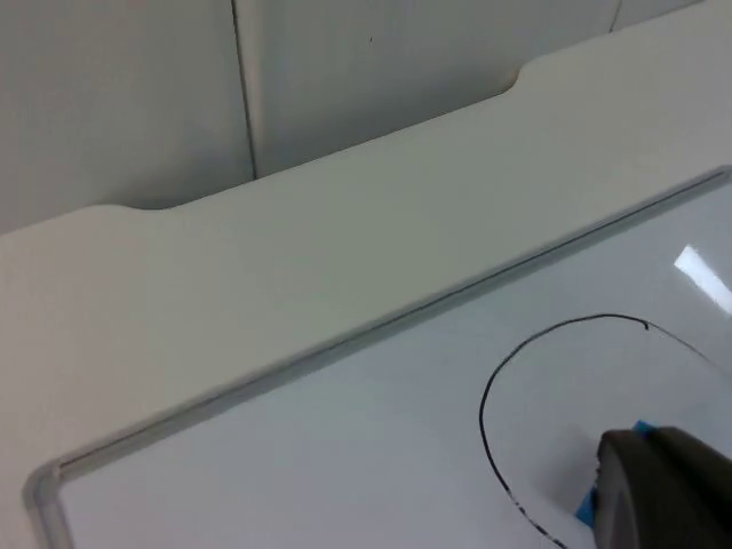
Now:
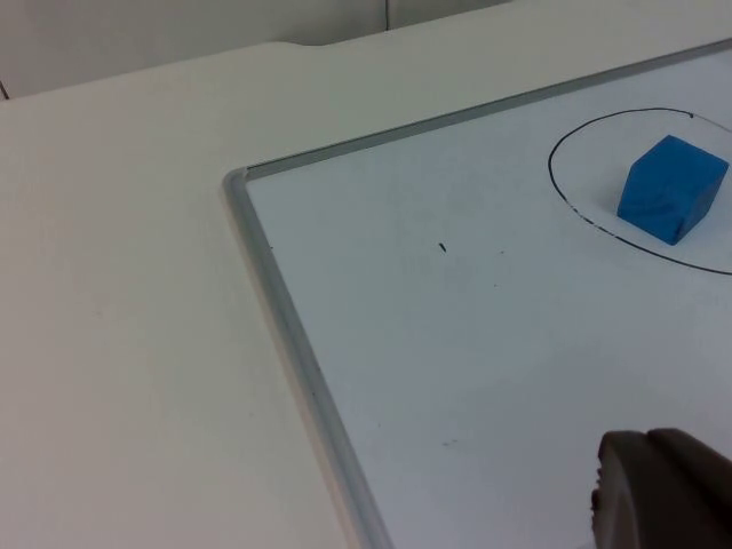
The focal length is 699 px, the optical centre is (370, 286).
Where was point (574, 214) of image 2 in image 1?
[521, 518]
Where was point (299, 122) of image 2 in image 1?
[139, 360]
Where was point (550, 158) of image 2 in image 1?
[481, 412]
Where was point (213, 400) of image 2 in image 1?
out of view
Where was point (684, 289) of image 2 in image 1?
out of view
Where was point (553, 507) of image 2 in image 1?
out of view
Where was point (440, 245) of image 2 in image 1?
out of view
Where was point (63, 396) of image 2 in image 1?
out of view
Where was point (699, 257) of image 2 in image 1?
out of view
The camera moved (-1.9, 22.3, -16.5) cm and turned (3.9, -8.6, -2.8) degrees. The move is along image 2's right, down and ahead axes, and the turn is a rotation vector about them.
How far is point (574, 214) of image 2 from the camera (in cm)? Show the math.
Same point in image 1: (521, 518)
Lens distortion: small
Corrected for the turn = (521, 518) rotated by (-3.9, 8.6, 2.8) degrees = (627, 594)
Disparity in y = 594 - 214 = 380 px
Pixels from centre = 594 - 286 = 308 px
Depth = (focal length * move down - pixels from centre * move ahead) / disparity = (699 * 22.3 - 308 * (-16.5)) / 380 = (15587.7 - (-5082)) / 380 = 20669.7 / 380 = 54.4 cm
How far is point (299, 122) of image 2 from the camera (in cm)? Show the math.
Same point in image 1: (139, 360)
Lens distortion: small
Corrected for the turn = (139, 360) rotated by (-3.9, 8.6, 2.8) degrees = (245, 396)
Disparity in y = 396 - 122 = 274 px
Pixels from centre = 396 - 286 = 110 px
Depth = (focal length * move down - pixels from centre * move ahead) / disparity = (699 * 22.3 - 110 * (-16.5)) / 274 = (15587.7 - (-1815)) / 274 = 17402.7 / 274 = 63.5 cm
